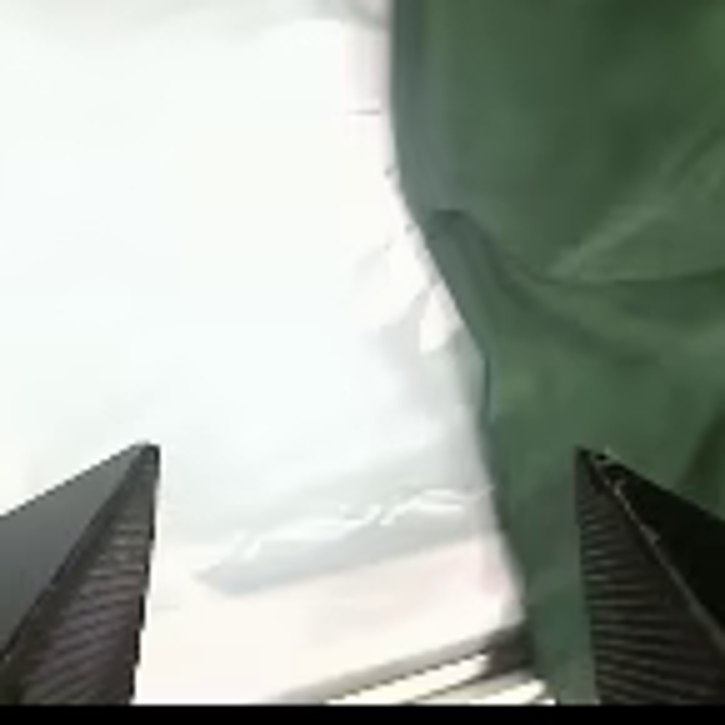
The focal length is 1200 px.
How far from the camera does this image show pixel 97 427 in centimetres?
22.9

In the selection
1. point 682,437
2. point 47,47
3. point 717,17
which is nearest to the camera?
point 47,47

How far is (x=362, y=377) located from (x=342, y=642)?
0.341 feet

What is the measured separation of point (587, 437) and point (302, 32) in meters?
0.167

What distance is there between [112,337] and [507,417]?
0.117 metres

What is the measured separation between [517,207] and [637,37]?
0.135 ft

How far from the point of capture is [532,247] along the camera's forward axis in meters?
0.254

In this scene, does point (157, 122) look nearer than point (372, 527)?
Yes

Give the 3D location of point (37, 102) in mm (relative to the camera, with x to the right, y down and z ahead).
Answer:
(-48, -38, 176)

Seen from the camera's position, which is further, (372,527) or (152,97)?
(372,527)

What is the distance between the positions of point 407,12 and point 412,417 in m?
0.106

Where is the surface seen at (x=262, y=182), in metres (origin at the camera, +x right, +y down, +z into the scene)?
(-0.017, -0.031, 0.206)

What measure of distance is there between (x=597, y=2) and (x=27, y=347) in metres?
0.119

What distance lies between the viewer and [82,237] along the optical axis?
0.197 m

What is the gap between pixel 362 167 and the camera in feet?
0.704

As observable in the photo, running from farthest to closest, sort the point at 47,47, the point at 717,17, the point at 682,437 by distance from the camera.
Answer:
the point at 682,437 → the point at 717,17 → the point at 47,47

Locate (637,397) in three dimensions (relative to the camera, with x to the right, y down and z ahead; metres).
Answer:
(0.074, 0.009, 0.322)

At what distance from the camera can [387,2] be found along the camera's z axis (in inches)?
7.60

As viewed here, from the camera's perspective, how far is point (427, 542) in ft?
1.043

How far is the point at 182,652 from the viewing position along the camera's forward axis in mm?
296

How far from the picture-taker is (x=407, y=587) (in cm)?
32.8

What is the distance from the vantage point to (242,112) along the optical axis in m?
0.194

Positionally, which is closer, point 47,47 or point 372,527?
point 47,47
